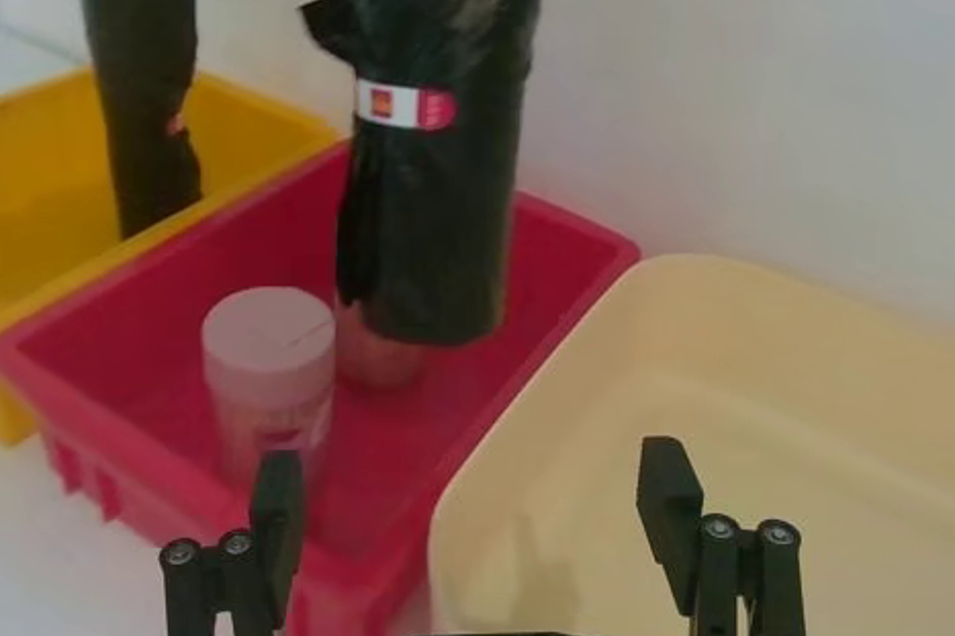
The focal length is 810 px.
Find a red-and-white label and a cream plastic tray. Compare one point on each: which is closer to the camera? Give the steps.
Red-and-white label: pixel (399, 107), depth ≈ 22.8 cm
Cream plastic tray: pixel (921, 455), depth ≈ 37.6 cm
Comparison: 22.8 < 37.6
Closer to the camera: red-and-white label
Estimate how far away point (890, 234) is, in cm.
39.0
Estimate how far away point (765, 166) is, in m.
0.413
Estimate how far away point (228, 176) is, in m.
0.542
